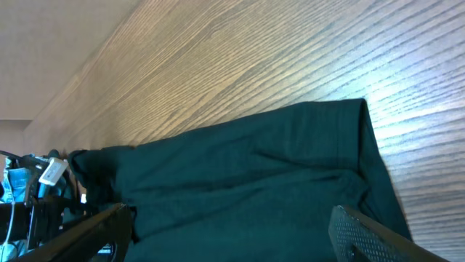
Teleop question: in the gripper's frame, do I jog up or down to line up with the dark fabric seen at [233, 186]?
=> Shift down.
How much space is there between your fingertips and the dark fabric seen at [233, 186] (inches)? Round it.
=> 9 in from the fingertips.
